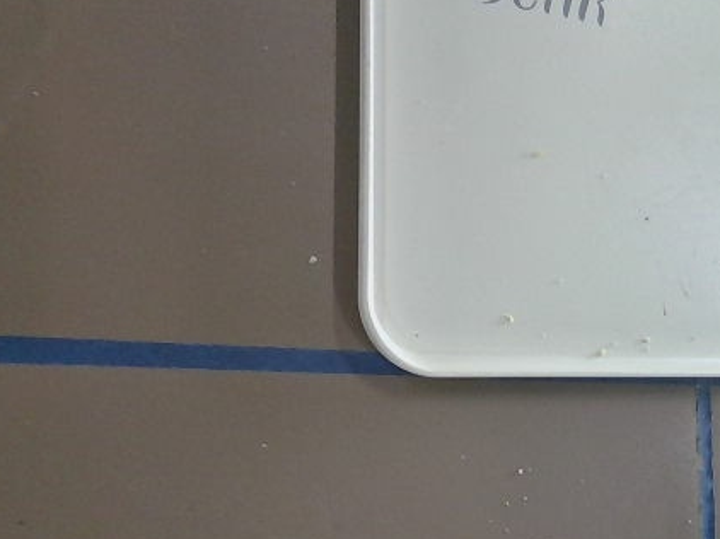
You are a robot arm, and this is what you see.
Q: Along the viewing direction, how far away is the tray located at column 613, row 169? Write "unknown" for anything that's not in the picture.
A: Maybe 0.395 m.
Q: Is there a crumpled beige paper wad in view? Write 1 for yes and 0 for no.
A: 0
